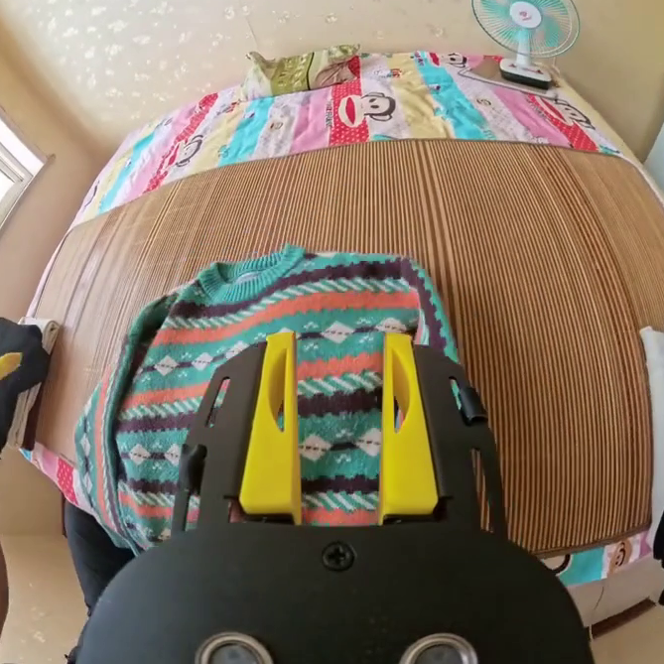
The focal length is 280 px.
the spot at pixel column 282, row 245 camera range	17.9 inches
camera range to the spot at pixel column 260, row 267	16.4 inches
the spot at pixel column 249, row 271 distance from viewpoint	16.5 inches
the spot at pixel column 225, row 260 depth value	18.2 inches
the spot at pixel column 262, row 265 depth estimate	16.4 inches
